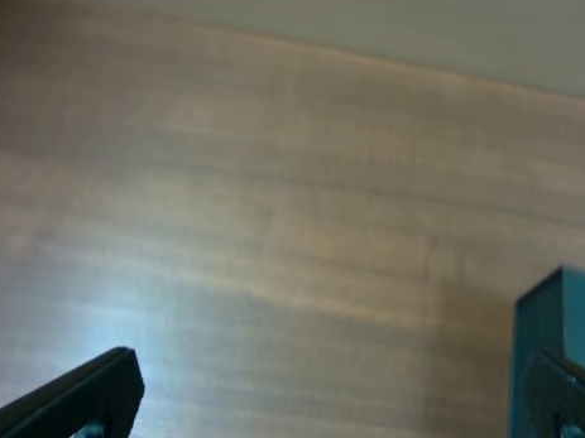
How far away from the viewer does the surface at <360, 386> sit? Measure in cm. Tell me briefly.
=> I'd estimate 33.6 centimeters.
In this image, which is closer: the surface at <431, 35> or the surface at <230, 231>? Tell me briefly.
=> I'd say the surface at <230, 231>.
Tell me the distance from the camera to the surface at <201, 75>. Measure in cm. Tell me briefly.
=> Approximately 53.7 centimeters.
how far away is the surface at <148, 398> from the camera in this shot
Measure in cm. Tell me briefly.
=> Roughly 33.2 centimeters.
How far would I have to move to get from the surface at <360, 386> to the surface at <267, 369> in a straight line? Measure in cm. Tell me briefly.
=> ~7.9 centimeters
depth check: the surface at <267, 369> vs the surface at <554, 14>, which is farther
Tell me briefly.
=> The surface at <554, 14>, it's more distant.
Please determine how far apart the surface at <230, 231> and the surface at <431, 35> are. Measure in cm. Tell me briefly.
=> My estimate is 37.2 centimeters.
